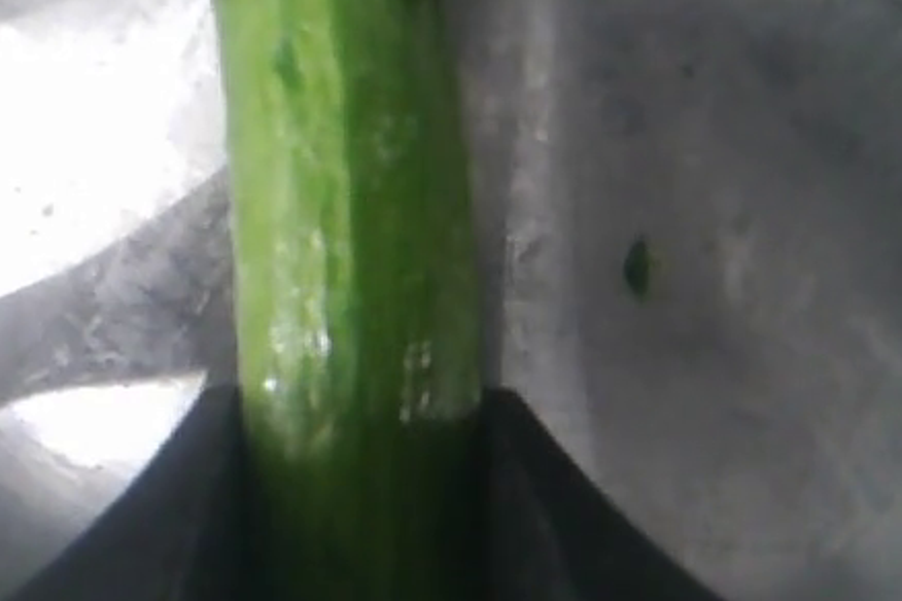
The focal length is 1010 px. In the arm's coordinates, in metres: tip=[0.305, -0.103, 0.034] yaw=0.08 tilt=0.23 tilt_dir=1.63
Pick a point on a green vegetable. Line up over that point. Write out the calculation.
Green vegetable: pixel (351, 258)
Spot straight below the gripper: (360, 462)
Error right in the picture ~ -0.002 m
Error up in the picture ~ 0.028 m
Picture right, in the arm's axes = (cos(yaw), sin(yaw)) = (cos(0.08), sin(0.08)) = (0.997, 0.080)
Picture up, in the arm's axes = (-sin(yaw), cos(yaw)) = (-0.080, 0.997)
Move = error right * picture right + error up * picture up = -0.002 * (0.997, 0.080) + 0.028 * (-0.080, 0.997) = (-0.004, 0.028) m
Goal = tip + move = (0.305, -0.103) + (-0.004, 0.028) = (0.301, -0.075) m
Distance to move = sqrt((-0.004)**2 + 0.028**2) = 0.028 m
Already lined up (within 0.02 m)? 0.028 >= 0.02, so no
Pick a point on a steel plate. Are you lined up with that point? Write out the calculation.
Steel plate: pixel (765, 363)
Spot straight below the gripper: (360, 462)
Error right in the picture ~ 0.052 m
Error up in the picture ~ 0.009 m
Picture right, in the arm's axes = (cos(yaw), sin(yaw)) = (cos(0.08), sin(0.08)) = (0.997, 0.080)
Picture up, in the arm's axes = (-sin(yaw), cos(yaw)) = (-0.080, 0.997)
Move = error right * picture right + error up * picture up = 0.052 * (0.997, 0.080) + 0.009 * (-0.080, 0.997) = (0.051, 0.013) m
Goal = tip + move = (0.305, -0.103) + (0.051, 0.013) = (0.356, -0.090) m
Distance to move = sqrt(0.051**2 + 0.013**2) = 0.053 m
Lined up (within 0.02 m)? 0.053 >= 0.02, so no
